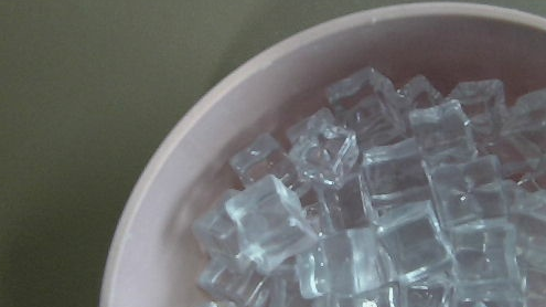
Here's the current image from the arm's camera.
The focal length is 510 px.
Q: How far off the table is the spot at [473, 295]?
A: 6.7 centimetres
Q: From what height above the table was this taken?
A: 24.4 centimetres
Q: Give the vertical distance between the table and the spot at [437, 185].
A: 6.2 centimetres
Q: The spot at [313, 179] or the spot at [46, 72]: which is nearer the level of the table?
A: the spot at [46, 72]
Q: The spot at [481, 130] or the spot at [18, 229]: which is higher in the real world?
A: the spot at [481, 130]
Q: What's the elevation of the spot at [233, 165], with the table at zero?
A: 4.5 centimetres
